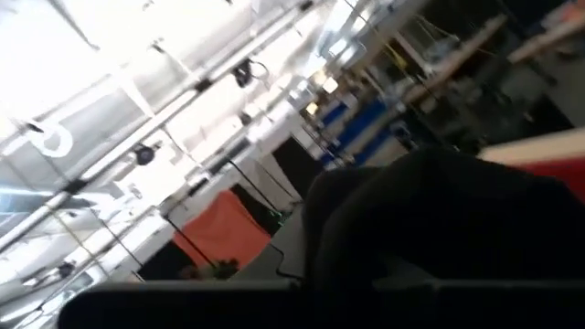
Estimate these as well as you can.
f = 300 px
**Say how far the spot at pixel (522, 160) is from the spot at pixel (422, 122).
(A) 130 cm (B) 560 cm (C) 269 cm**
C

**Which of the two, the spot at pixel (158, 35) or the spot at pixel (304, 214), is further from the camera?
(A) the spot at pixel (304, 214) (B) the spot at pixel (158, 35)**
B

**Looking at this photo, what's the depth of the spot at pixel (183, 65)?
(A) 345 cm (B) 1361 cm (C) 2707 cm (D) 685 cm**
A

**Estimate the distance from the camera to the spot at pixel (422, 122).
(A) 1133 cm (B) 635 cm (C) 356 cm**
C

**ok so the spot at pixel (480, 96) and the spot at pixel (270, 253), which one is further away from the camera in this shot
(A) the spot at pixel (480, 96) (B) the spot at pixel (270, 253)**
A

